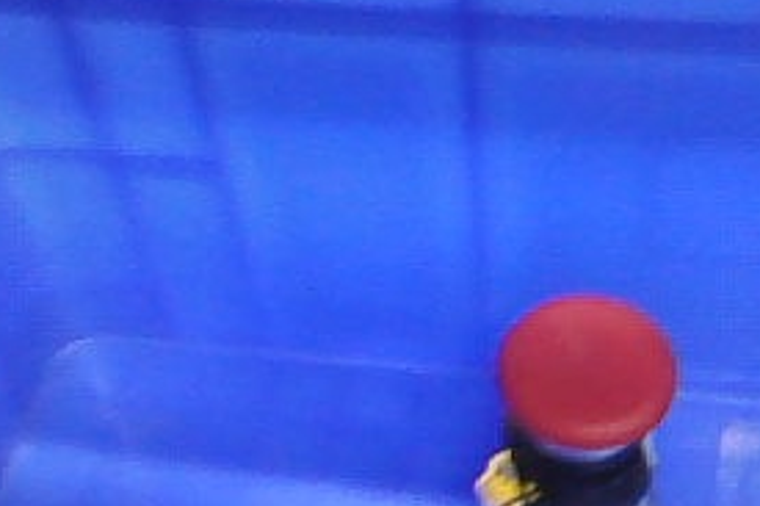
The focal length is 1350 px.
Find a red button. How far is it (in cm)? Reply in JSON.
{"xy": [590, 374], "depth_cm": 27.6}
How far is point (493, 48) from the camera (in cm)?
27.3
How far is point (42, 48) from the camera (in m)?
0.302
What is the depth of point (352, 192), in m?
0.317
